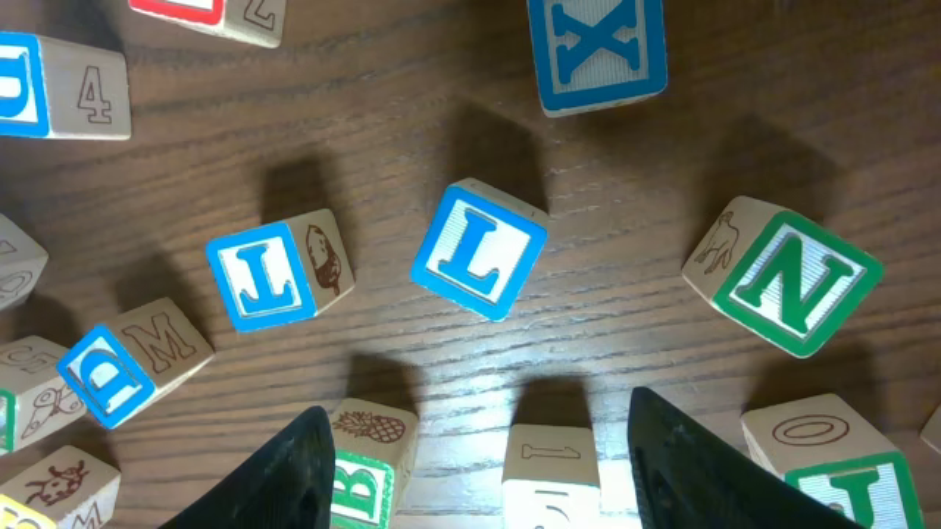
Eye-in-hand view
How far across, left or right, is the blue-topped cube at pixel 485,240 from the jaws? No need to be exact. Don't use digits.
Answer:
five millimetres to the right
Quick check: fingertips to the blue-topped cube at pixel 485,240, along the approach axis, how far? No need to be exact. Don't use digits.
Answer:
forty-eight millimetres
